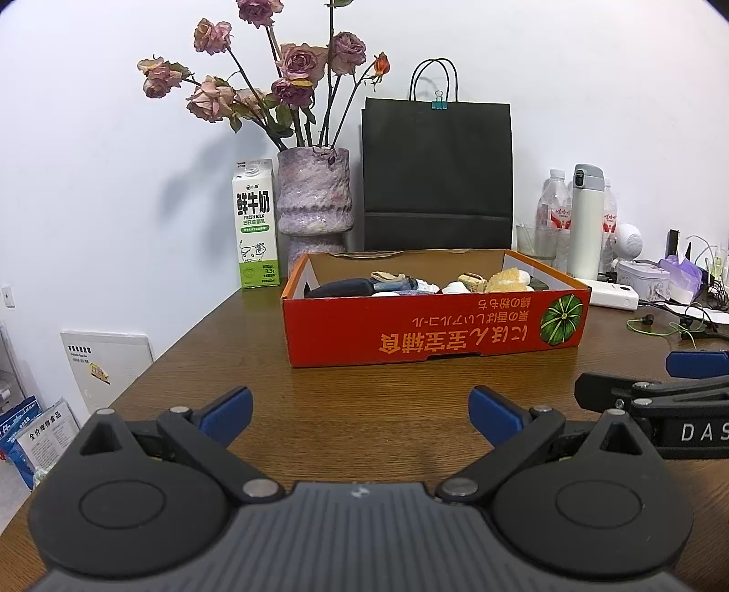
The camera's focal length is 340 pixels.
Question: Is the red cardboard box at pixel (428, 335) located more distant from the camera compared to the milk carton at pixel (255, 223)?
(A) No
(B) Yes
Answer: A

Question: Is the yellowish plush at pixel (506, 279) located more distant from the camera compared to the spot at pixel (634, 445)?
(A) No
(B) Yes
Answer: B

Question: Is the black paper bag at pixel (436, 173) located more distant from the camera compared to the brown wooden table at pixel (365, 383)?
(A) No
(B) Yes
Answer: B

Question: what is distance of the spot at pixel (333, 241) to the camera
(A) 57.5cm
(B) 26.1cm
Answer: A

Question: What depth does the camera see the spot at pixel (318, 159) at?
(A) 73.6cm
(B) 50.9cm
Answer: B

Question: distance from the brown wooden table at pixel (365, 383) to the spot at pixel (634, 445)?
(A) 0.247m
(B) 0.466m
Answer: A

